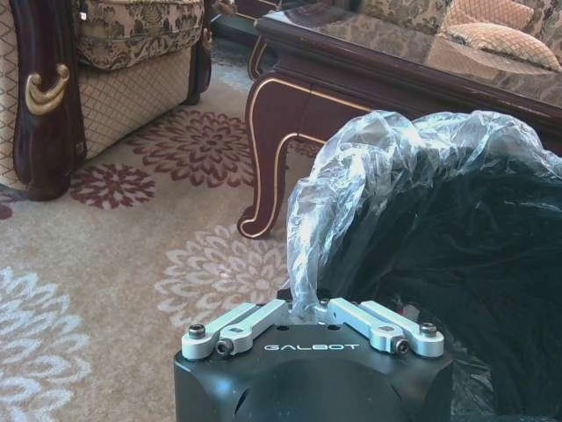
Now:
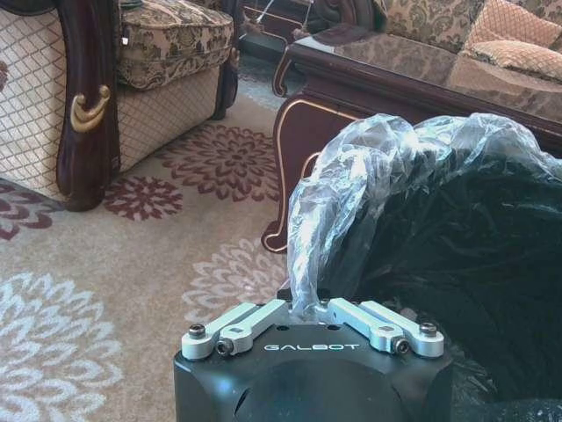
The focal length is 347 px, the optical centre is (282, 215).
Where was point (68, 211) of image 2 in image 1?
[31, 201]
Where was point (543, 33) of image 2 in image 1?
[516, 16]
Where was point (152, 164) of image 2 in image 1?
[122, 151]
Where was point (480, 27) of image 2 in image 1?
[455, 10]
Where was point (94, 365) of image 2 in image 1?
[60, 360]
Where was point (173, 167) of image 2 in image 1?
[144, 153]
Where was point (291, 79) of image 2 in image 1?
[268, 64]
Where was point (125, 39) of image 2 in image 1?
[83, 13]
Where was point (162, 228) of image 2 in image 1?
[133, 216]
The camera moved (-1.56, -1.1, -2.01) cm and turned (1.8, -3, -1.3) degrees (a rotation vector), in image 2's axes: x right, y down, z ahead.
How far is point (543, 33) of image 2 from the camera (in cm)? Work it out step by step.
Match in image 1: (516, 16)
Lens distortion: small
With the camera's turn undone = (516, 16) rotated by (-1.8, 3, 1.3) degrees = (543, 29)
Disparity in y = 29 − 33 = -4 px, too small to triangulate
Depth ≈ 187.1 cm
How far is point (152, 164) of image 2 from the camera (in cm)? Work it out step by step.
Match in image 1: (122, 151)
Lens distortion: small
With the camera's turn undone = (122, 151) rotated by (-1.8, 3, 1.3) degrees = (146, 160)
Disparity in x = 146 − 152 = -6 px, too small to triangulate
Depth ≈ 112.5 cm
